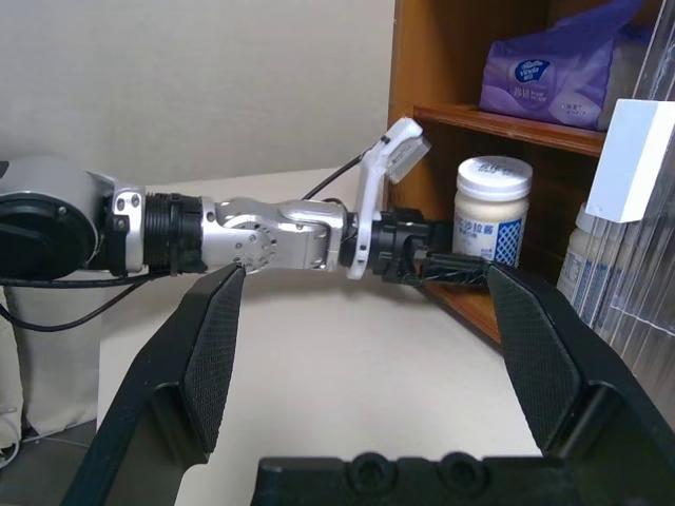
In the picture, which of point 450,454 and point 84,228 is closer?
point 450,454

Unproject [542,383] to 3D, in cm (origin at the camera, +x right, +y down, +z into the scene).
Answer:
(3.9, 2.5, 7.8)

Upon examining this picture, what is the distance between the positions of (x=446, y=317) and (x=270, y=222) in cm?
14.9

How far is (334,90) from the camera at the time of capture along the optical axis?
83.4 centimetres

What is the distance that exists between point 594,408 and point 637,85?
0.166 meters

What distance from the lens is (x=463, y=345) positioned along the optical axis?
0.946 feet

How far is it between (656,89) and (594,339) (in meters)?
0.150

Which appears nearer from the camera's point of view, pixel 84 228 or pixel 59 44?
pixel 84 228

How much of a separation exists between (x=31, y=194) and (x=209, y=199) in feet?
0.330

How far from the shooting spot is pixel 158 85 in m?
0.718

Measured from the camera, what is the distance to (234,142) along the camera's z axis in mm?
806

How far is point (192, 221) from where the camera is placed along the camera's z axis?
271 millimetres

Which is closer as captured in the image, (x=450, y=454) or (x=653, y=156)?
(x=450, y=454)

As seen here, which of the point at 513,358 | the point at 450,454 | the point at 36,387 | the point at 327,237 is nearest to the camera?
the point at 450,454

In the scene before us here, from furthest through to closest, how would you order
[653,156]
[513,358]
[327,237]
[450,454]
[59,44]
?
[59,44], [327,237], [653,156], [513,358], [450,454]

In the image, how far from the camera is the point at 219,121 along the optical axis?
78.1cm

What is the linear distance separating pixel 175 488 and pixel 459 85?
1.077 feet

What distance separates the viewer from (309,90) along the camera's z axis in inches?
32.17

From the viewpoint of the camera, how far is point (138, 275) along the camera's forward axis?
27.8cm

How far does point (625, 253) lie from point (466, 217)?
0.111m

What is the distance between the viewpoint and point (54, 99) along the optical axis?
0.671 m

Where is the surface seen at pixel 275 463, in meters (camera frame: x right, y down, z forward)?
(-0.008, 0.031, 0.060)

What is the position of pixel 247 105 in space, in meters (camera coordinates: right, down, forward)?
(-0.160, -0.277, 0.787)
